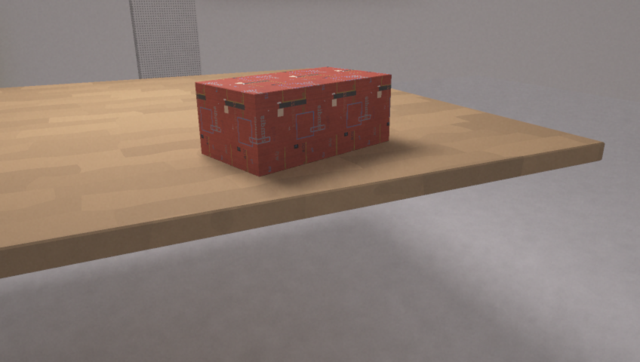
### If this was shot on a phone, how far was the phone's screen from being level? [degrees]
Approx. 70°.

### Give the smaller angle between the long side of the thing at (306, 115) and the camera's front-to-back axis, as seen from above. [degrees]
Approx. 48°.

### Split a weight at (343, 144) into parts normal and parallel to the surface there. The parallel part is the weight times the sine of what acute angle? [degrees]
Approx. 90°.

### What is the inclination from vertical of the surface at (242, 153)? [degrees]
Approx. 0°.

